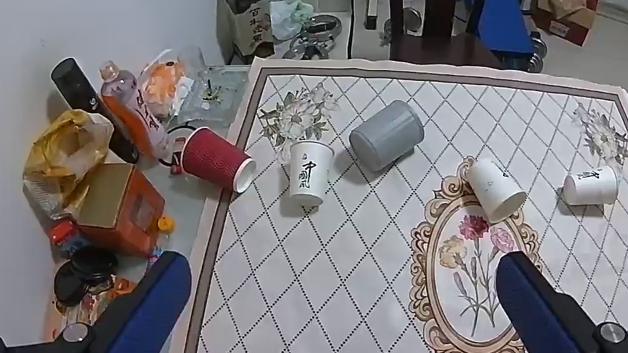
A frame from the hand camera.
If your gaze crosses the photo side to side and lands on the grey cup at (x=394, y=129) earlier than the white paper cup at (x=497, y=192), which edge is it heading toward, left or right?
Right
If this photo were rotated 90 degrees counterclockwise, would the small white cup at (x=595, y=186) be above or below the grey cup at (x=394, y=129)?
Above
If this shot were printed on clear film and looked at from the back, would the small white cup at (x=595, y=186) appear on the right or left of the white paper cup at (x=497, y=192)?
Left
